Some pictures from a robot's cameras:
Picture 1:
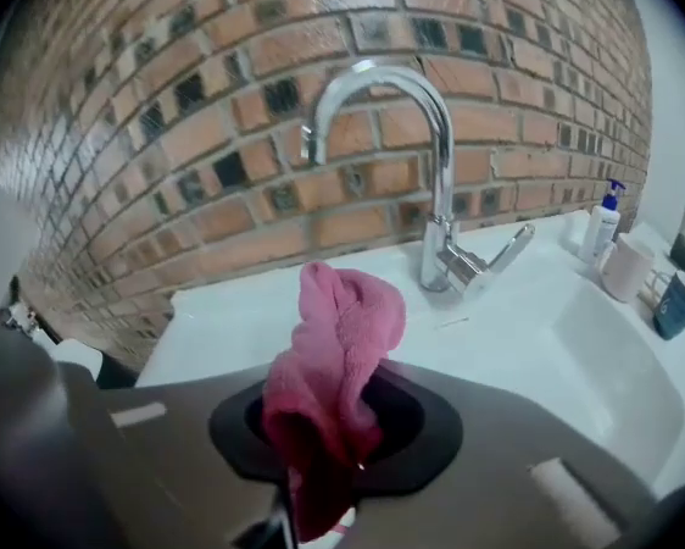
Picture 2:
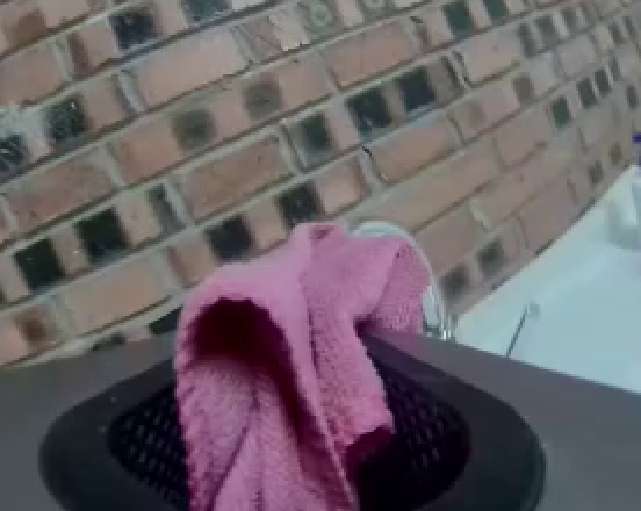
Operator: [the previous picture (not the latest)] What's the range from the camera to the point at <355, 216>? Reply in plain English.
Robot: Roughly 0.254 meters from the viewpoint.
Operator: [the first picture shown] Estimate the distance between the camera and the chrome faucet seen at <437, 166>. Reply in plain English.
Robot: Close to 0.155 meters.
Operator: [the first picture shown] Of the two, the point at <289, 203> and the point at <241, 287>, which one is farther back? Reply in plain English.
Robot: The point at <241, 287> is the more distant one.
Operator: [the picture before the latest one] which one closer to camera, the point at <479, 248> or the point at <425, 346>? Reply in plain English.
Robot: That's the point at <425, 346>.
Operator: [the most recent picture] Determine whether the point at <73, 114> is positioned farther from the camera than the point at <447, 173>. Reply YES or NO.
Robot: NO
